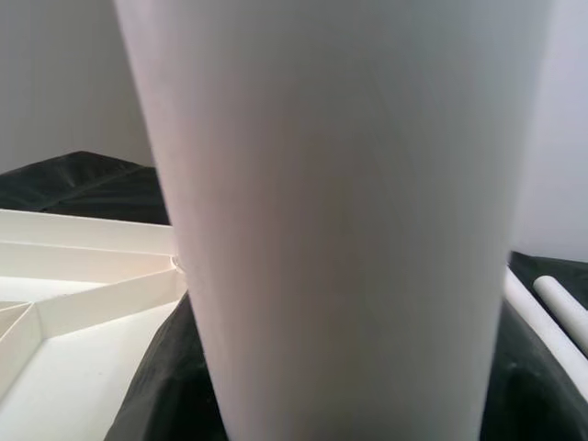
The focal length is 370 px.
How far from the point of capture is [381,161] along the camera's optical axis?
4.4 cm

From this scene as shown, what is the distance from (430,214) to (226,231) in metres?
0.027

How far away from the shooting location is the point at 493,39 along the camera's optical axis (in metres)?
0.042

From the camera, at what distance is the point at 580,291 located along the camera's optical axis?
16.93 inches

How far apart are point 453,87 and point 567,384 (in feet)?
0.177

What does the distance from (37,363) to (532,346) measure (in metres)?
0.296

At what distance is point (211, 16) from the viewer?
41 mm

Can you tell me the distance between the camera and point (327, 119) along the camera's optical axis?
43 millimetres

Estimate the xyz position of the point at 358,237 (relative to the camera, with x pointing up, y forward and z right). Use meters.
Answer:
(-0.003, 0.047, 0.008)

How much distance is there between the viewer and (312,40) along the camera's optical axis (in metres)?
0.040

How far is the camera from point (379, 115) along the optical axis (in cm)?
4.3

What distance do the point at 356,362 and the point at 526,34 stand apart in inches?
1.92

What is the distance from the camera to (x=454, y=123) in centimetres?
4.4

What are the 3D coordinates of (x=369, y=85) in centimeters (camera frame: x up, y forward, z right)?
(1.5, 4.2, 0.8)

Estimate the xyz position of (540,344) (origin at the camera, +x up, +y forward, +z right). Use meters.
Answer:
(-0.023, 0.067, 0.044)

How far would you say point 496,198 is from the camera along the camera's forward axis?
50 millimetres

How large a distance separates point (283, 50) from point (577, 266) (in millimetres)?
529
